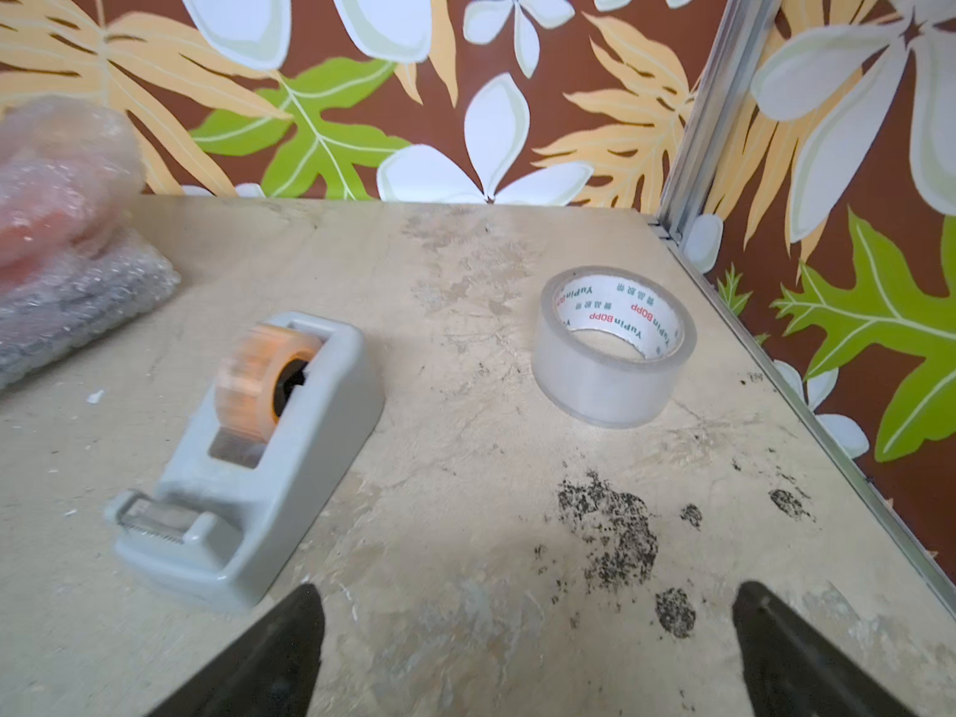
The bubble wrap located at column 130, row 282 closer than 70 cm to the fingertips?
yep
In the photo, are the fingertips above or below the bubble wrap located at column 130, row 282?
below
